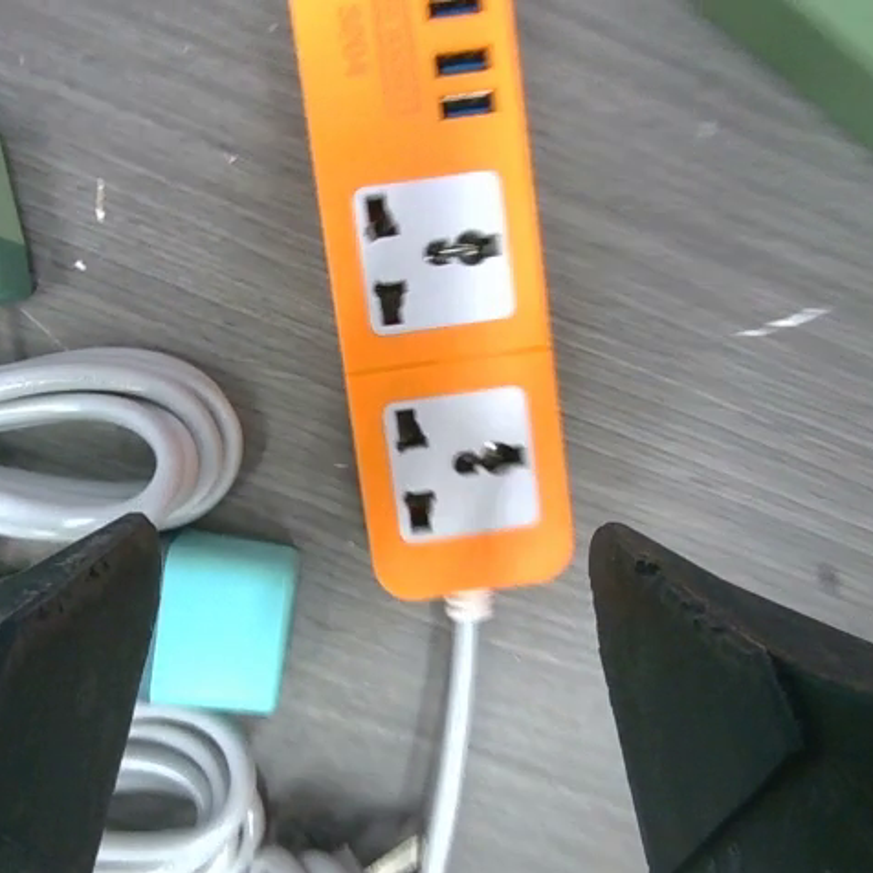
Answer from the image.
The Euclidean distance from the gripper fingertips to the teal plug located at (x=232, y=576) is 57 mm.
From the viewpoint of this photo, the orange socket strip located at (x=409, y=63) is 176 mm away.
